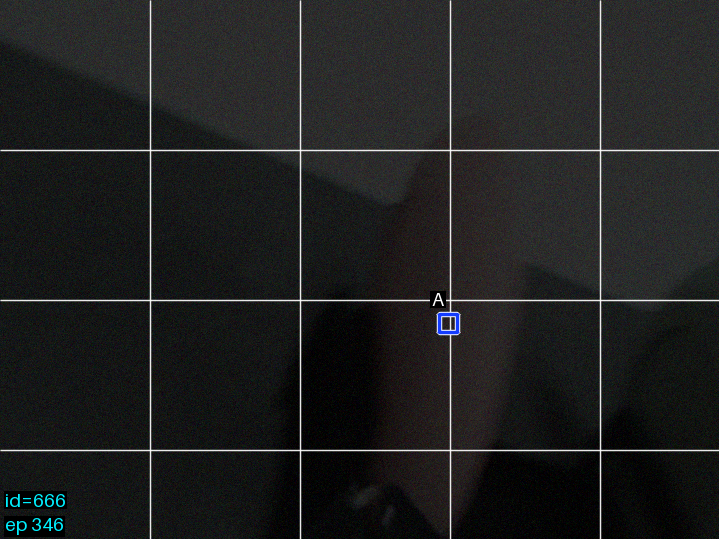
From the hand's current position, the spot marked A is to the right.
